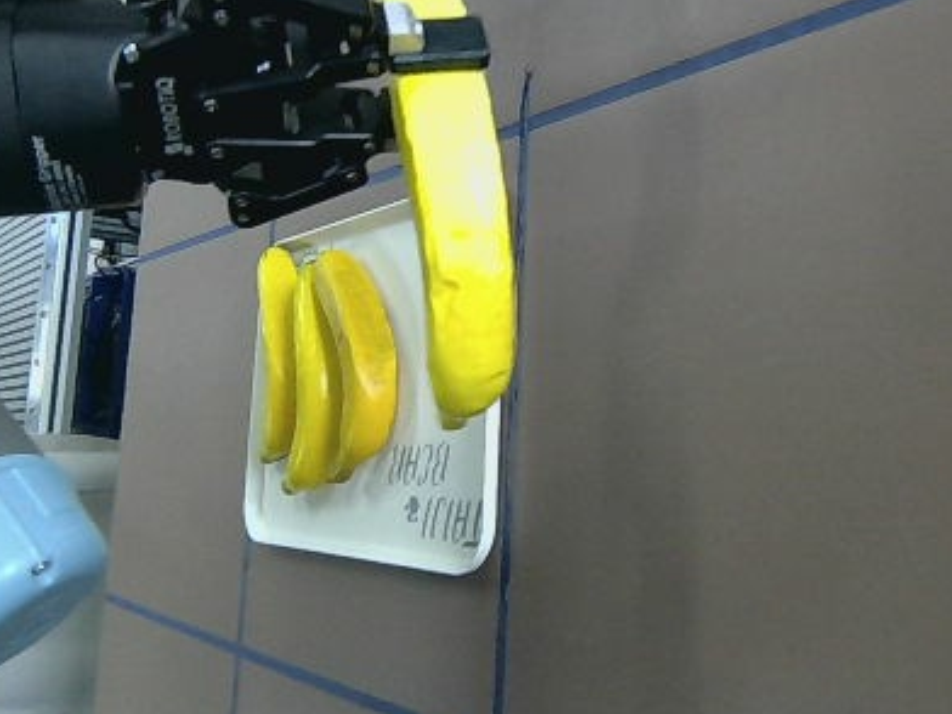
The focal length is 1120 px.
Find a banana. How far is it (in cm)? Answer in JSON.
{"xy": [346, 292], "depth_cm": 86.7}
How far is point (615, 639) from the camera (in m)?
0.622
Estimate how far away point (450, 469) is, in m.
0.771
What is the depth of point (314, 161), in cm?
41.7
